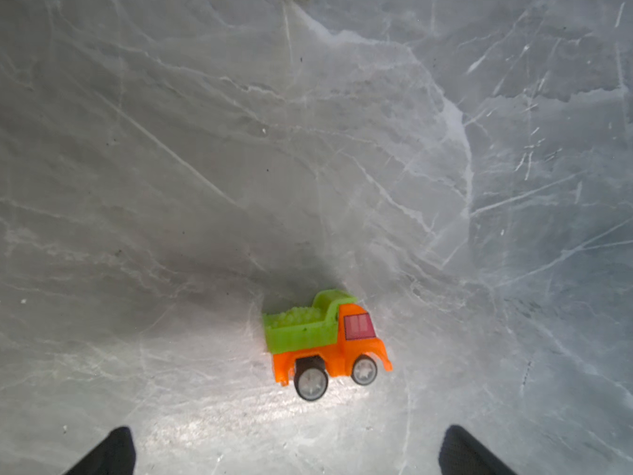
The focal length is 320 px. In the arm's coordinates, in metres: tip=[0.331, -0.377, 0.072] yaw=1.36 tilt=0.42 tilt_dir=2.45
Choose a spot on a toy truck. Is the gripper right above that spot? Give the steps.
Toy truck: pixel (322, 339)
Going straight down, the gripper lands at: (263, 370)
Gap right in the image ≈ 0.020 m
Gap up in the image ≈ 0.021 m
Image right, in the arm's axes = (cos(yaw), sin(yaw)) = (cos(1.36), sin(1.36)) = (0.209, 0.978)
Image up, in the arm's axes = (-sin(yaw), cos(yaw)) = (-0.978, 0.209)
Move = gap right × image right + gap up × image up = 0.020 × (0.209, 0.978) + 0.021 × (-0.978, 0.209) = (-0.016, 0.024) m
Goal = tip + move = (0.331, -0.377) + (-0.016, 0.024) = (0.315, -0.353) m
Length of the move = √((-0.016)² + 0.024²) = 0.029 m
Lined up (within 0.02 m)? 0.029 ≥ 0.02, so no
